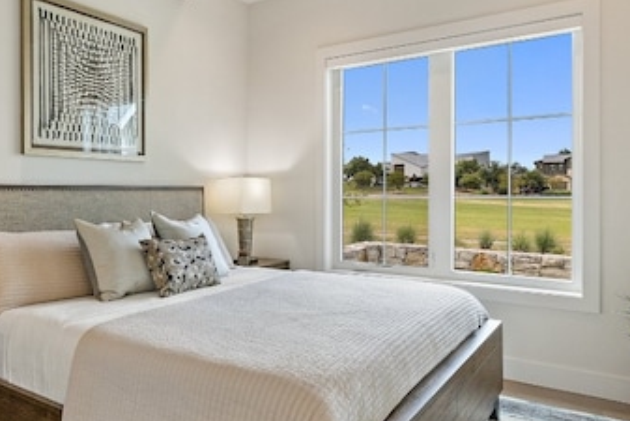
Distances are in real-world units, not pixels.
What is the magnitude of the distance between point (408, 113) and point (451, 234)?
0.93m

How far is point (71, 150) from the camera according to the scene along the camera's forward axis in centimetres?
300

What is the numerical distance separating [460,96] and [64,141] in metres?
2.65

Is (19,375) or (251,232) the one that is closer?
(19,375)

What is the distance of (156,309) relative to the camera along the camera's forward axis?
6.90 ft

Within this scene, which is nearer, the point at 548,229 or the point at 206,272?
the point at 206,272

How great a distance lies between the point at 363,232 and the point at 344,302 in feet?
6.13

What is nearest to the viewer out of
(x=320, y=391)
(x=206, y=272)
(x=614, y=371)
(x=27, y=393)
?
(x=320, y=391)

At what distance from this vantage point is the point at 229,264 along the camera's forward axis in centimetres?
336

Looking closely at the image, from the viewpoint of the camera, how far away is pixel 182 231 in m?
2.91

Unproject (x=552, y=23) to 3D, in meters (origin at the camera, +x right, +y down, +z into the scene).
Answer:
(1.38, -1.12, 3.48)

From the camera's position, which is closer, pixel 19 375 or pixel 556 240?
pixel 19 375

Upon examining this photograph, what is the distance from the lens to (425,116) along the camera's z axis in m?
3.97

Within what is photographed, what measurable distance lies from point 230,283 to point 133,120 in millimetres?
1363

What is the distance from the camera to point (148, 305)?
88.7 inches

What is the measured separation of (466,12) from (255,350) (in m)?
2.93

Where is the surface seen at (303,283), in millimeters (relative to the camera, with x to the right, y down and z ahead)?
(-78, 388, 2834)

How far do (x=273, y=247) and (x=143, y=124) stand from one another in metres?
1.56

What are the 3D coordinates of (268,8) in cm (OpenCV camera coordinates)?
(-42, -169, 447)

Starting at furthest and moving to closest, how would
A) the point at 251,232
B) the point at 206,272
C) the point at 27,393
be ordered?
the point at 251,232, the point at 206,272, the point at 27,393

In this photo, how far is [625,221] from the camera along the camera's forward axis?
332 cm

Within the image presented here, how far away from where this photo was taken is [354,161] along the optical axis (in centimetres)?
428

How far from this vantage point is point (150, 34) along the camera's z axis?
3.57m
